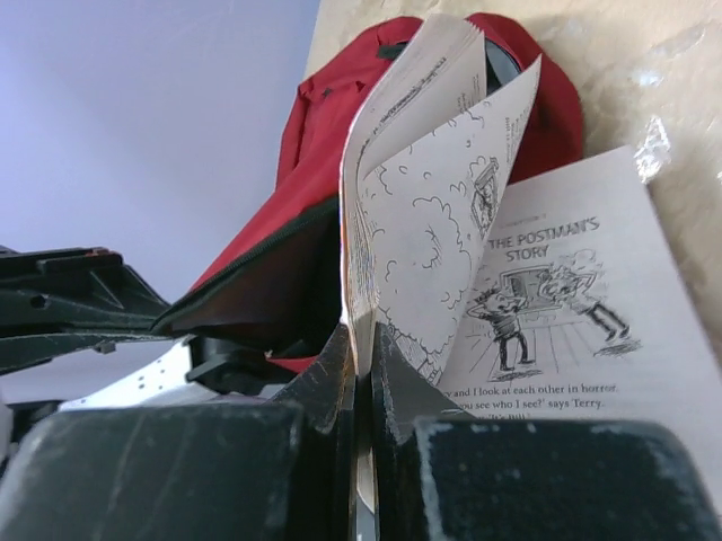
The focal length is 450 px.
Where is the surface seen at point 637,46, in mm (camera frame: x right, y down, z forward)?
(166, -143, 271)

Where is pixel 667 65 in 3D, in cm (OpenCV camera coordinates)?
(17.3, -12.4, 25.6)

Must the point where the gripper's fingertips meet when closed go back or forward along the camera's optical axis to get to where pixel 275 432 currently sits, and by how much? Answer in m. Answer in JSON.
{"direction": "back", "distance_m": 0.115}

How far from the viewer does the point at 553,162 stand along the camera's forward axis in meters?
0.284

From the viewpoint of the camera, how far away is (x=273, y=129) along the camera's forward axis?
2.373ft

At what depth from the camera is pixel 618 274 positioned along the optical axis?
235 mm

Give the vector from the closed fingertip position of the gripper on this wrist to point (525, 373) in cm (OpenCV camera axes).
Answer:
(8.3, 3.3, 8.5)

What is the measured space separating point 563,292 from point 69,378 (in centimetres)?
82.1

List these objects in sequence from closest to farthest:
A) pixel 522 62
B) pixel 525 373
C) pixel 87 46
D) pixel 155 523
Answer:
pixel 155 523, pixel 525 373, pixel 522 62, pixel 87 46

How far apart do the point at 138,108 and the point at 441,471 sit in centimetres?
72.4

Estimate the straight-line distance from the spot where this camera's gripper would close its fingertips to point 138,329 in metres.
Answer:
0.192

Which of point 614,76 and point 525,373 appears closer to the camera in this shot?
point 525,373

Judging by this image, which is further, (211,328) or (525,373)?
(211,328)

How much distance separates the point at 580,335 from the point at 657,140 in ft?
0.419

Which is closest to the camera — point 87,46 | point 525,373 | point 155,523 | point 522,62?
point 155,523

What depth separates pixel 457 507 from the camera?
2.9 centimetres

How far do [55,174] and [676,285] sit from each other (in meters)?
0.717

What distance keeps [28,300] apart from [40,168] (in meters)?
0.446

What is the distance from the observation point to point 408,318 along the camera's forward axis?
0.160 metres

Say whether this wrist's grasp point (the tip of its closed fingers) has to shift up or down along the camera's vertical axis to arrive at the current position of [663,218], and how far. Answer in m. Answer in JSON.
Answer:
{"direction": "up", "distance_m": 0.052}

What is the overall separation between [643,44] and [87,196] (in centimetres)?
68.2

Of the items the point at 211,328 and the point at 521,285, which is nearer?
the point at 521,285

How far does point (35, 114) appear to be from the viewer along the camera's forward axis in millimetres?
570

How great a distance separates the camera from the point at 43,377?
2.402 feet

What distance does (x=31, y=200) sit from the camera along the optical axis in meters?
0.603

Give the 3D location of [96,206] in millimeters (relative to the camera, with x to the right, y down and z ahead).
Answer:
(-401, -104, 644)

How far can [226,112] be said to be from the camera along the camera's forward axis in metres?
0.679
